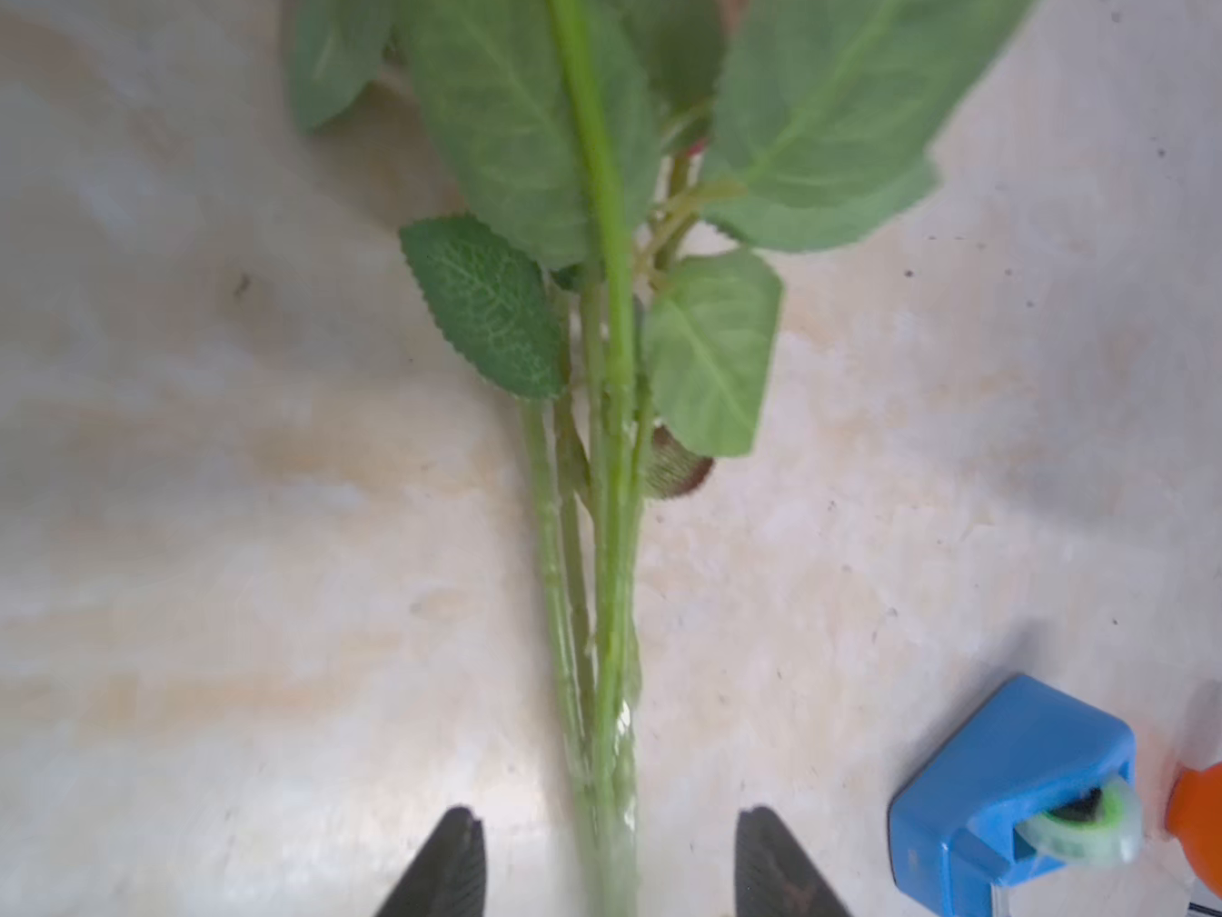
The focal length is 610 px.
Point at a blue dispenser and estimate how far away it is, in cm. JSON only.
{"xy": [1037, 747], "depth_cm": 27.0}
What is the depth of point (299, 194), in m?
0.120
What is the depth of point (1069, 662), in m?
0.352
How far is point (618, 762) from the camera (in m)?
0.174
